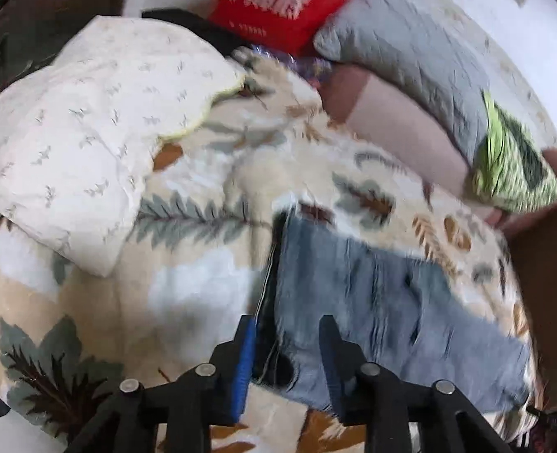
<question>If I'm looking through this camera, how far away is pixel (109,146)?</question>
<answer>0.218 m</answer>
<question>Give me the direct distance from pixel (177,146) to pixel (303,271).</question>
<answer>0.222 m</answer>
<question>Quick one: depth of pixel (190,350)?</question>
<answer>0.164 m</answer>
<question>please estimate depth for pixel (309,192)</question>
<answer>0.345 m</answer>
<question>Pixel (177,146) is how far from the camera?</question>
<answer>0.298 m</answer>
